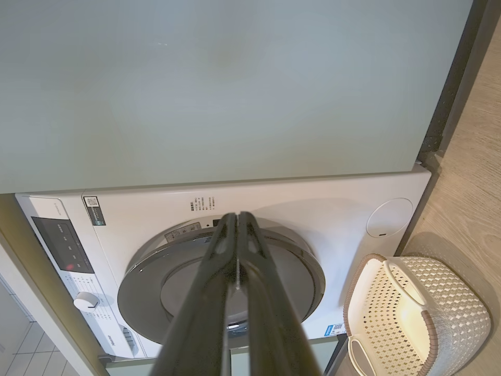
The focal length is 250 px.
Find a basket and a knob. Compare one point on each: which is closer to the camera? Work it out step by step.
Basket: pixel (420, 293), depth ≈ 42.1 cm
Knob: pixel (86, 302), depth ≈ 58.4 cm
Depths: 42.1 < 58.4
Answer: basket
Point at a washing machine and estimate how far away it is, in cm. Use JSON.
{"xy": [123, 236], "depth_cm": 49.5}
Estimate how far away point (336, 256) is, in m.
0.60
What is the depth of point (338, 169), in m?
0.47
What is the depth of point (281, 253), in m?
0.51
